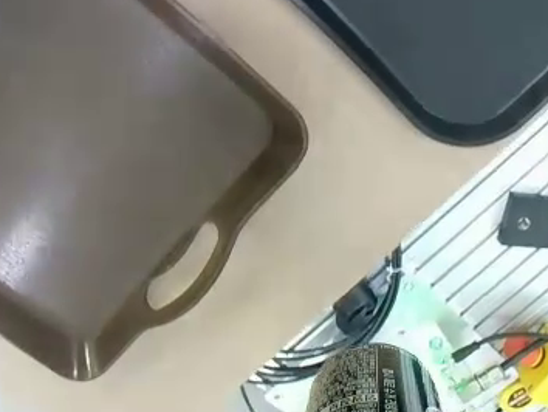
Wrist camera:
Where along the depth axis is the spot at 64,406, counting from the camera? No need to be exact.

roughly 0.48 meters

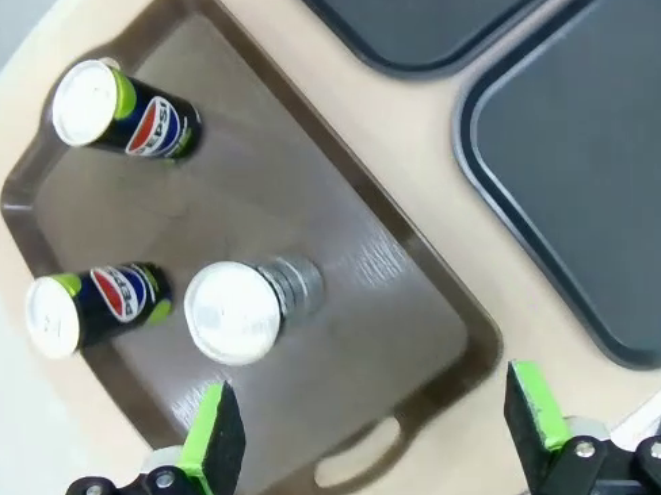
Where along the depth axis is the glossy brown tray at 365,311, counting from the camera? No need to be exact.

roughly 0.35 meters

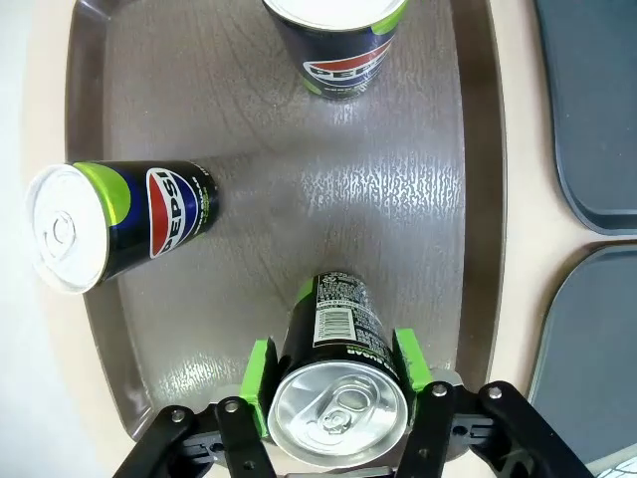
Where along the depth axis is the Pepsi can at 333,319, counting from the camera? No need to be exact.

roughly 0.16 meters

